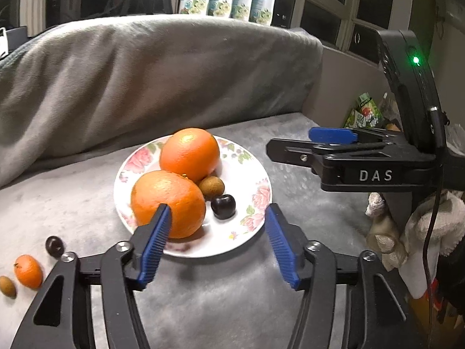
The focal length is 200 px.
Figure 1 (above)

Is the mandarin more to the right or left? Left
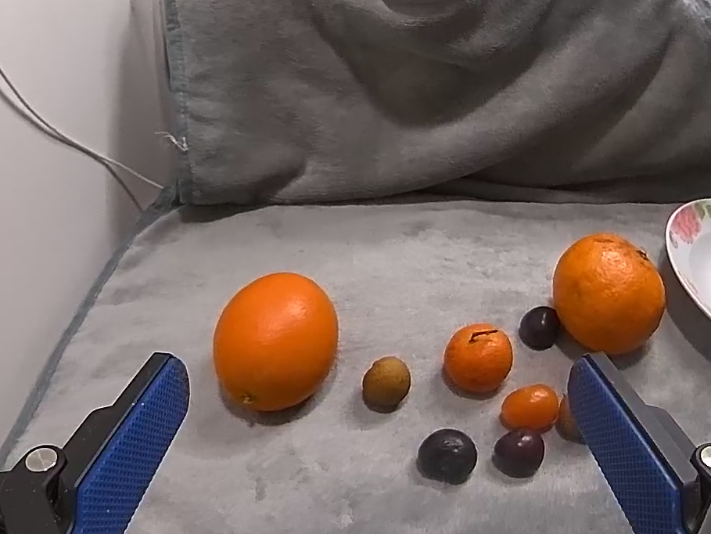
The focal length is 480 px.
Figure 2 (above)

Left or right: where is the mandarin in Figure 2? Right
